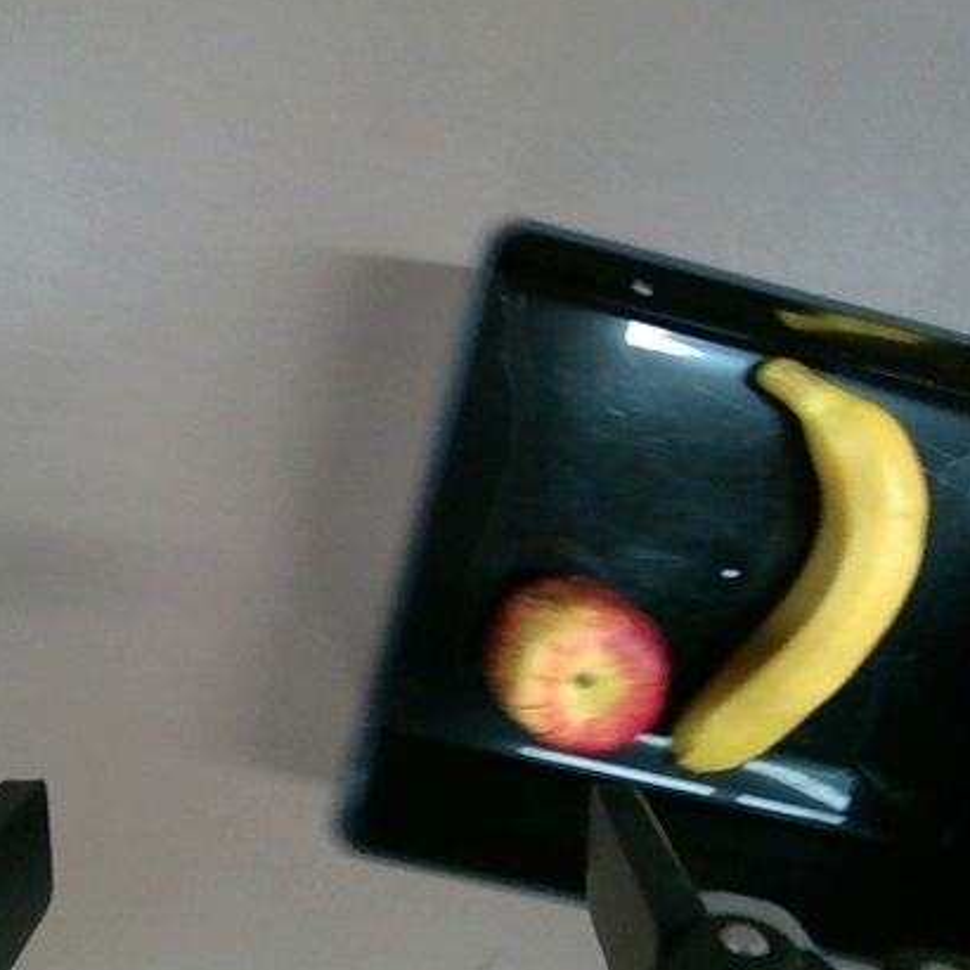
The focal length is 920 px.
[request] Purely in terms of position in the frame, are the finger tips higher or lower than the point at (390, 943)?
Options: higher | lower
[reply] higher
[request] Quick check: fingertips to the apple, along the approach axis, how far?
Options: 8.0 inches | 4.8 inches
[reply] 8.0 inches
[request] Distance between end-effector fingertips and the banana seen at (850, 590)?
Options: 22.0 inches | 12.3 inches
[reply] 12.3 inches
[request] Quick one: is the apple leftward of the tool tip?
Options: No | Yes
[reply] No
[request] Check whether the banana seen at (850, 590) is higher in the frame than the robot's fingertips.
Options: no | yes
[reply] yes
